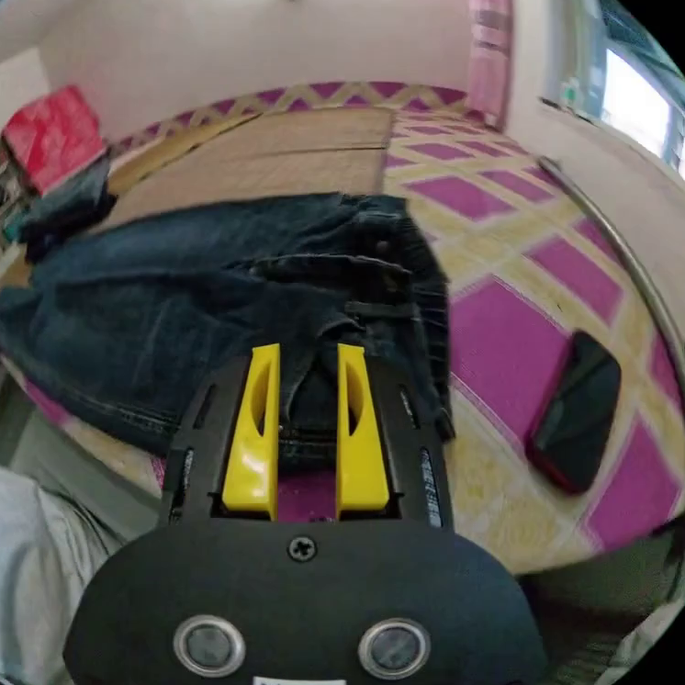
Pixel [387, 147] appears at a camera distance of 730 mm.
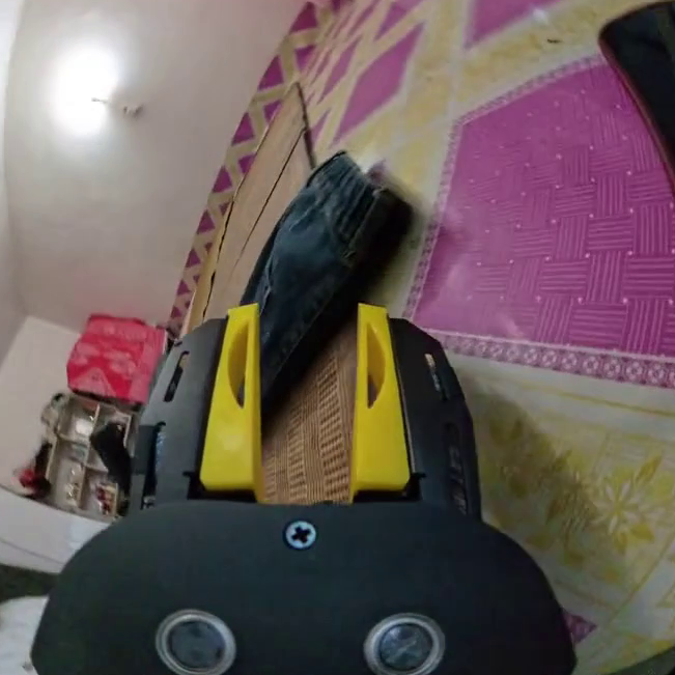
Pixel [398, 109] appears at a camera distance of 287 mm.
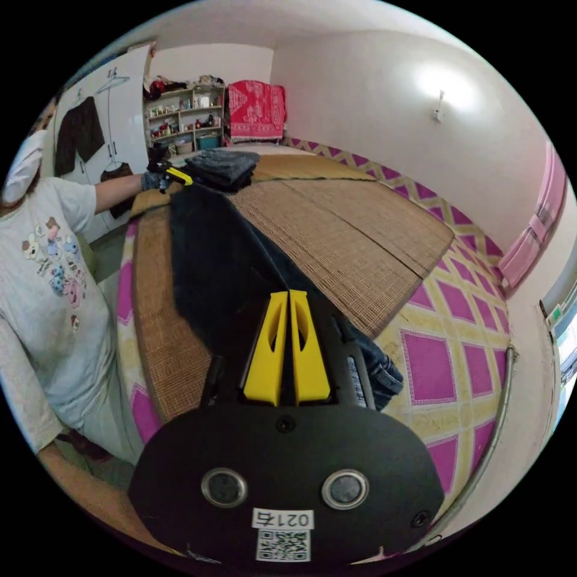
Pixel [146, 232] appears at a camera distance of 511 mm.
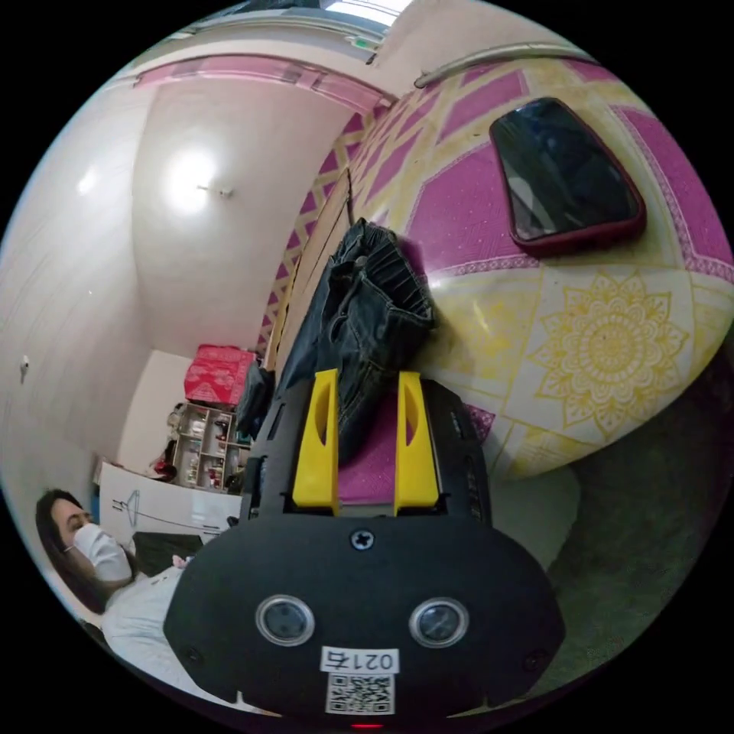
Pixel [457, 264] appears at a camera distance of 170 mm.
